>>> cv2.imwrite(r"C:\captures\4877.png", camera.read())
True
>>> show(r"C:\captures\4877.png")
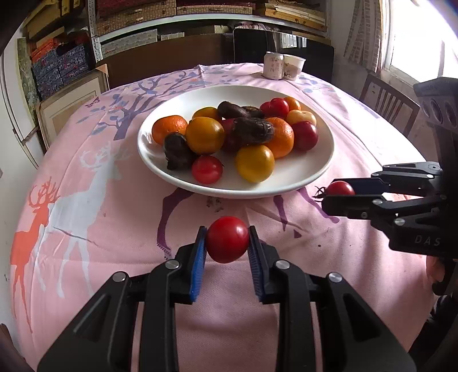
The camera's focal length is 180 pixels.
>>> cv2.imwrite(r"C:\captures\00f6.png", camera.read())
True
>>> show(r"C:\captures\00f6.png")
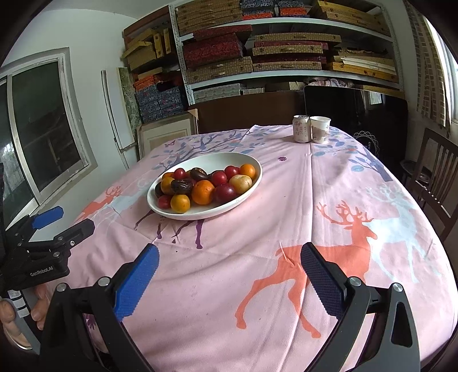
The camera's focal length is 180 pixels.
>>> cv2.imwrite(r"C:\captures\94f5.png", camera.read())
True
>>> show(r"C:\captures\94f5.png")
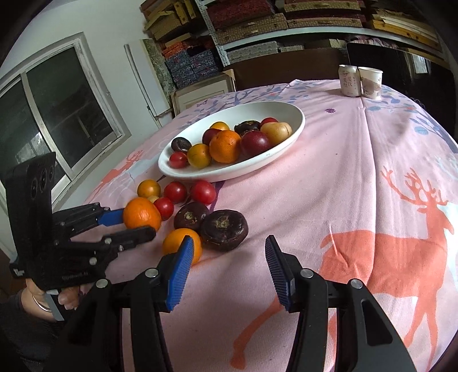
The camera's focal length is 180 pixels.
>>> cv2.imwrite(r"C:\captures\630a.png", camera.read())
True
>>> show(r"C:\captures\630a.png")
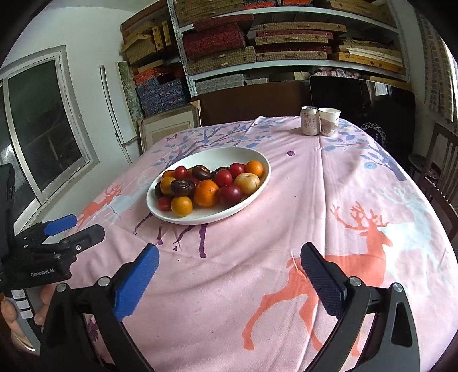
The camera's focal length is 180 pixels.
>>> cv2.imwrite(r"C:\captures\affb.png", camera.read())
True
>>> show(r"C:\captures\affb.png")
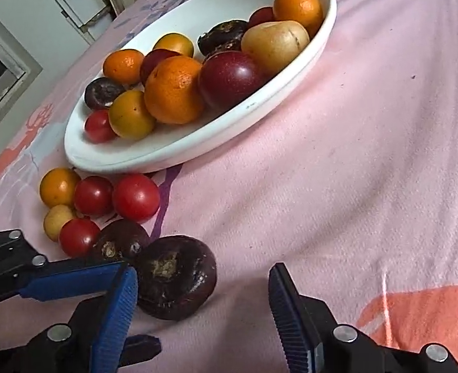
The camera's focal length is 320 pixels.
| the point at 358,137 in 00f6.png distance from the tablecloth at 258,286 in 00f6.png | 136.4 centimeters |
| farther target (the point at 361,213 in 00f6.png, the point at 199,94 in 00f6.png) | The point at 199,94 in 00f6.png |
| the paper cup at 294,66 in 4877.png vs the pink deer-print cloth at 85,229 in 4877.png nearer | The pink deer-print cloth |
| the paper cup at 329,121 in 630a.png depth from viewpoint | 44.6 centimeters |
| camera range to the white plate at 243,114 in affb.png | 15.8 centimeters |
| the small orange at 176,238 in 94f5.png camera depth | 14.3 centimeters |
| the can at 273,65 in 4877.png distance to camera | 42.7 centimeters |
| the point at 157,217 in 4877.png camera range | 15.8 centimeters |
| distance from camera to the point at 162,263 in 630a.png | 23.4 centimeters |
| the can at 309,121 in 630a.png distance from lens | 47.8 centimeters |
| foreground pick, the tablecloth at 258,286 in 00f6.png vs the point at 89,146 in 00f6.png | The tablecloth at 258,286 in 00f6.png |
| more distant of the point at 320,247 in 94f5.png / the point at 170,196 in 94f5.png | The point at 170,196 in 94f5.png |
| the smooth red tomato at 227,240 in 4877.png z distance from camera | 10.0 centimeters |
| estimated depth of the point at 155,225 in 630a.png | 30.9 centimeters |
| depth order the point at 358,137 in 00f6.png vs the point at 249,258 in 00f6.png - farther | The point at 358,137 in 00f6.png |
